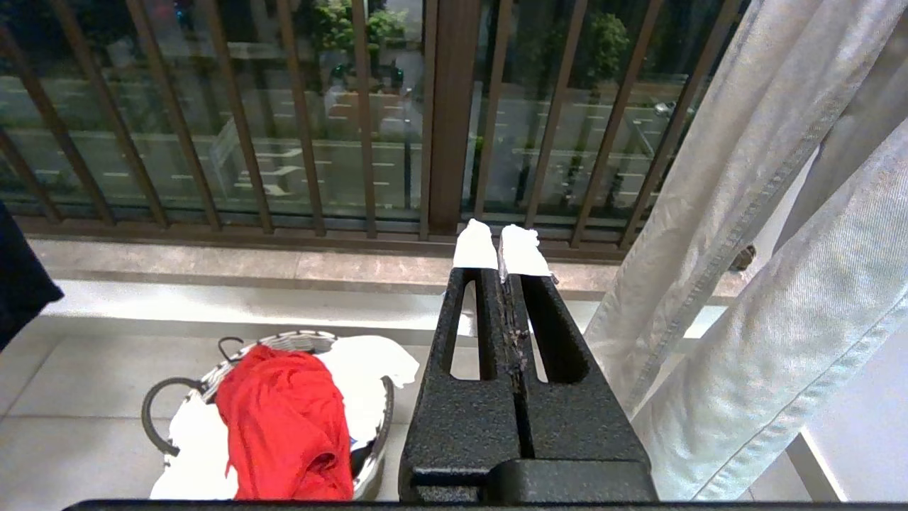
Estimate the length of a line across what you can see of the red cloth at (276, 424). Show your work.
Actual span ~ 19.5 cm
Endpoints: (228, 427), (345, 420)
Apparent span = sqrt((345 - 228)**2 + (427 - 420)**2) = 117 px
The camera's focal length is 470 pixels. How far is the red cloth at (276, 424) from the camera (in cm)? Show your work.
Depth = focal length * actual span / apparent span = 470 * 19.5 / 117 = 78.3 cm
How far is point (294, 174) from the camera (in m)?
1.105
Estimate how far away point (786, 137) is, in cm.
40.1
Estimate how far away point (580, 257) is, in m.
1.242
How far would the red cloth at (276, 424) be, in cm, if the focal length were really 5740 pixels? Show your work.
Depth = focal length * actual span / apparent span = 5740 * 19.5 / 117 = 956.7 cm
